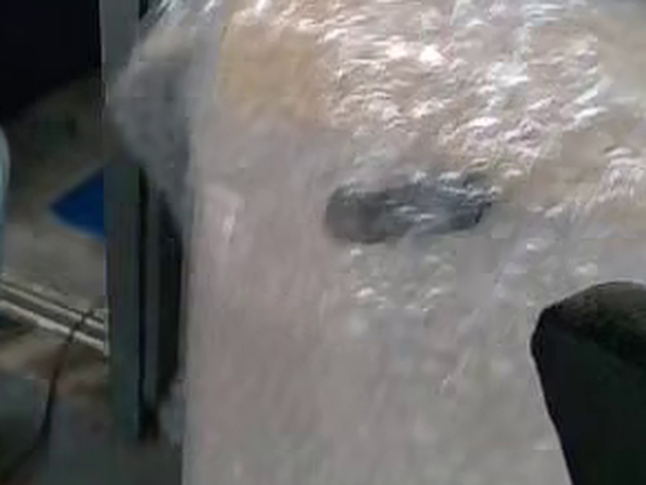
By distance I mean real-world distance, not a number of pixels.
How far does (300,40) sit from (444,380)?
0.112m

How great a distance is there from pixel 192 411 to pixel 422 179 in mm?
141

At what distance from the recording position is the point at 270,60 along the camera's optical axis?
28.3 centimetres

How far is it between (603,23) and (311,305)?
11.8 cm

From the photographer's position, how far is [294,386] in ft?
1.017

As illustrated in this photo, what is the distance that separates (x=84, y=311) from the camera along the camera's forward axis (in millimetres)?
1205

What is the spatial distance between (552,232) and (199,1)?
0.444 ft

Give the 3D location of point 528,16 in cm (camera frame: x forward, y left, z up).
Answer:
(25.4, -5.3, 6.1)

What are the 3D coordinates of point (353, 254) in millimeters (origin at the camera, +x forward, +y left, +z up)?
(284, -8, -4)

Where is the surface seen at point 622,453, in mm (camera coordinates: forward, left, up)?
(92, -28, -20)

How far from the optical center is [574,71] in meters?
0.249

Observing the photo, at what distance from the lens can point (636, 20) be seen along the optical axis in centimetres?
24.6

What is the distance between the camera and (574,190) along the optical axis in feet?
0.828

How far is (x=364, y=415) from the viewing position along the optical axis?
298mm

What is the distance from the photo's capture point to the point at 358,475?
306 mm

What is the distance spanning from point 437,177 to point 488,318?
0.044m

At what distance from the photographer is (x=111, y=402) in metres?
1.056

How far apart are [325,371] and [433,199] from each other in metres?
0.071
